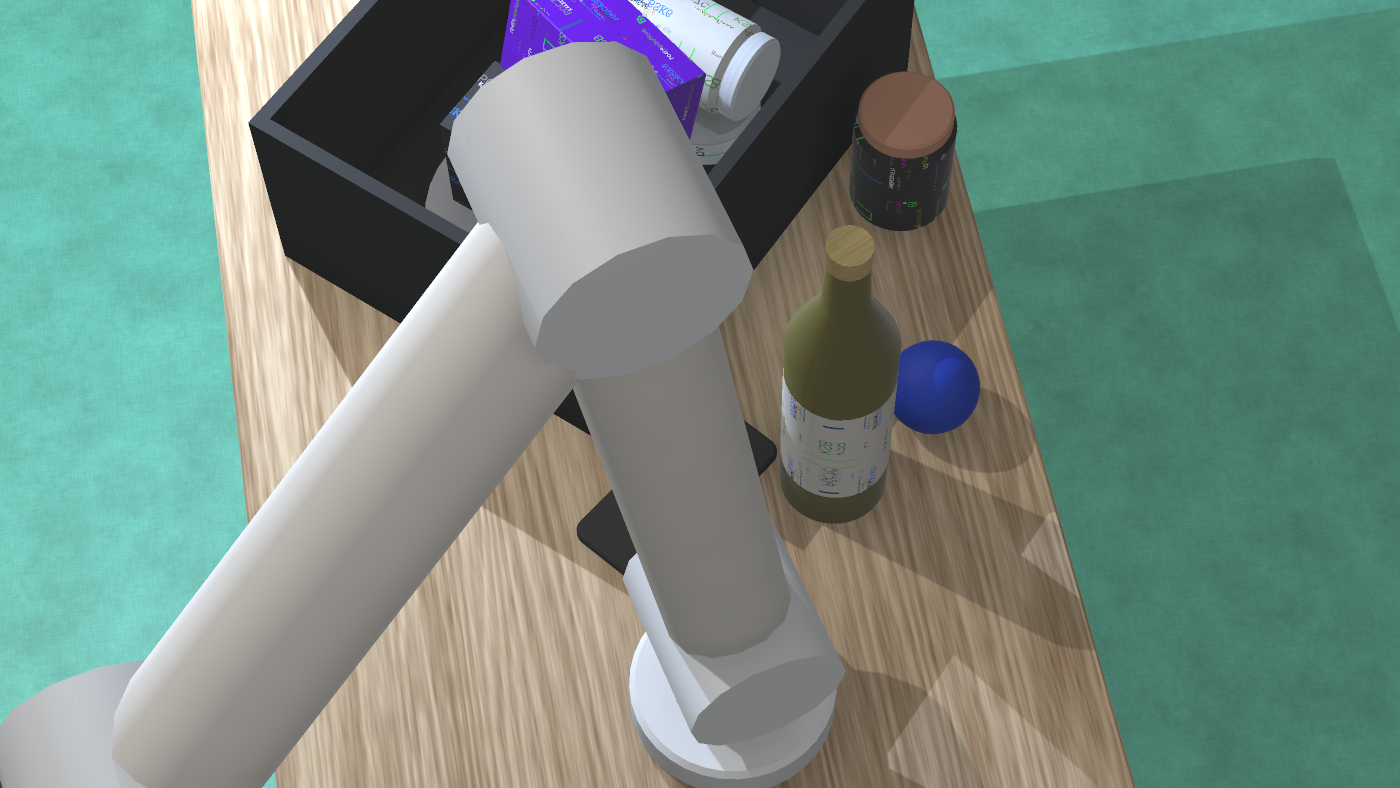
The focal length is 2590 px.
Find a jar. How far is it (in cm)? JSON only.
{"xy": [902, 151], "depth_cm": 185.1}
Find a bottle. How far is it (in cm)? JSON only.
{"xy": [839, 389], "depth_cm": 165.8}
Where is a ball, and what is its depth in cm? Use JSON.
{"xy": [935, 387], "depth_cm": 180.3}
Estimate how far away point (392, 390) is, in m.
1.176
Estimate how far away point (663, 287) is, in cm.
115.5
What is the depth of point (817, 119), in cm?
187.7
